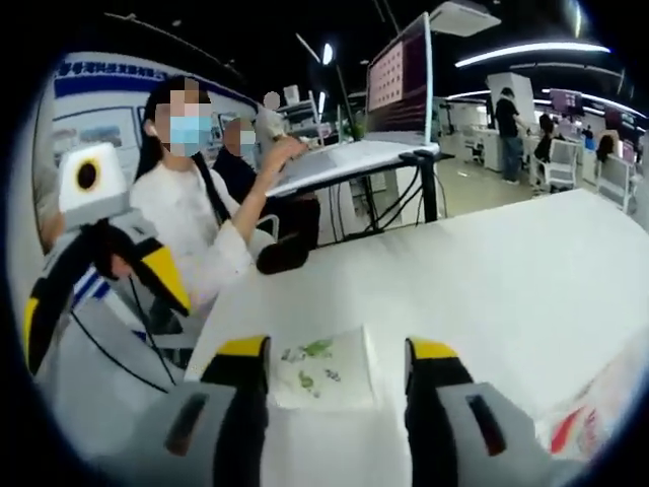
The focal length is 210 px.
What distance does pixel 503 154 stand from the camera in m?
2.33

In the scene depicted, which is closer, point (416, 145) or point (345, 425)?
point (345, 425)

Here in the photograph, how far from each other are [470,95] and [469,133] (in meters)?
1.32

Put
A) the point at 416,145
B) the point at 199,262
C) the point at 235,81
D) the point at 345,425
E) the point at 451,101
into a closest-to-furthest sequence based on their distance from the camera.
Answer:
the point at 345,425
the point at 416,145
the point at 199,262
the point at 235,81
the point at 451,101

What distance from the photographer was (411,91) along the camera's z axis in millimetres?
265

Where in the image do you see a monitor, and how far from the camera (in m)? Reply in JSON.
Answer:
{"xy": [401, 81], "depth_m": 0.290}

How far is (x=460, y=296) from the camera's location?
21.4 centimetres

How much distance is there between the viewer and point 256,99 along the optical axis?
13.313 feet

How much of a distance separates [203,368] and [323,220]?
4.751 feet

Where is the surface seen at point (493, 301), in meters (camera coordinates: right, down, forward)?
(0.185, 0.064, 0.190)

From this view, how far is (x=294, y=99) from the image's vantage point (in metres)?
3.56

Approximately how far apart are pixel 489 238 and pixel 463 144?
184.00 inches

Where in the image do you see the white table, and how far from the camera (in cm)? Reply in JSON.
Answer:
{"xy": [507, 264], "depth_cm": 22.8}

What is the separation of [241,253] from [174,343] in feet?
1.08

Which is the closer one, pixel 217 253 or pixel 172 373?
pixel 172 373

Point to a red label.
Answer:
(565, 433)

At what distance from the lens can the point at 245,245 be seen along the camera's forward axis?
1.284 feet

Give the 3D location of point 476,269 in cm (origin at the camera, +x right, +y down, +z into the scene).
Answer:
(19.4, 3.1, 24.2)

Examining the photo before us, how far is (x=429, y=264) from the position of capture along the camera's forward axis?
0.28 meters

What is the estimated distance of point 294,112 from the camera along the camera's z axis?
13.109 ft
